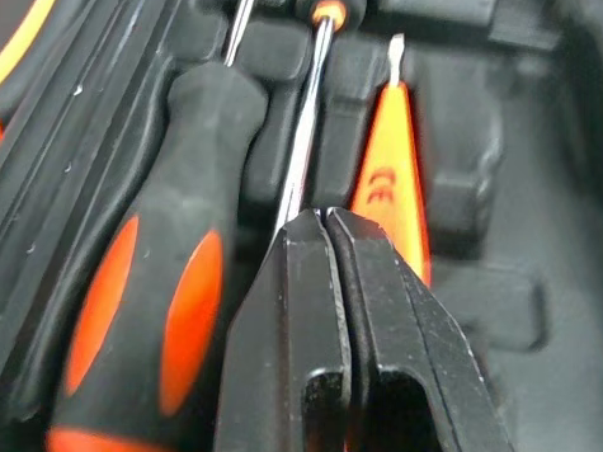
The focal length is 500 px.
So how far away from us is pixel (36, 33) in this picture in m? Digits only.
0.111

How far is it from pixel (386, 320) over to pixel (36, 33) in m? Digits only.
0.103

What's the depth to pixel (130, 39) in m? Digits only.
0.113

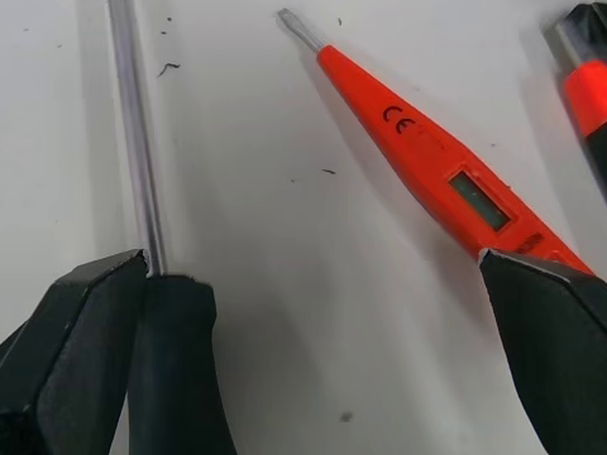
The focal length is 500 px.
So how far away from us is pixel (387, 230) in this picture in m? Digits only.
0.122

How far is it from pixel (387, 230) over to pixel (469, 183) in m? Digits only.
0.023

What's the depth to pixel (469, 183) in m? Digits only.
0.124

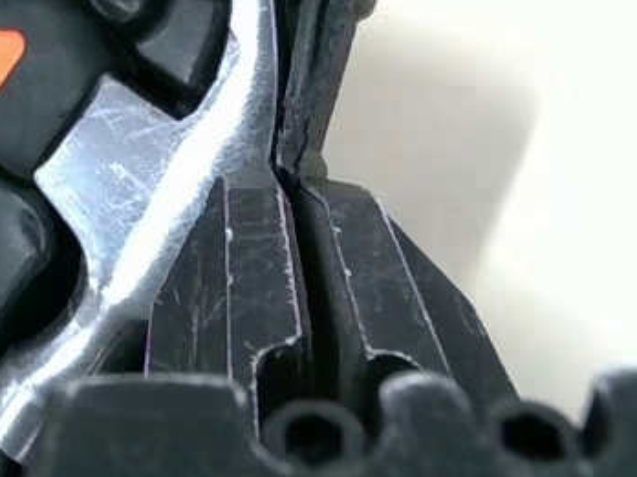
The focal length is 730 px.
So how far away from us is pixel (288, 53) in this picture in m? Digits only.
0.108

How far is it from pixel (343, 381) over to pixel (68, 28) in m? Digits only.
0.074

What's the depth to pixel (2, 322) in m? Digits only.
0.115

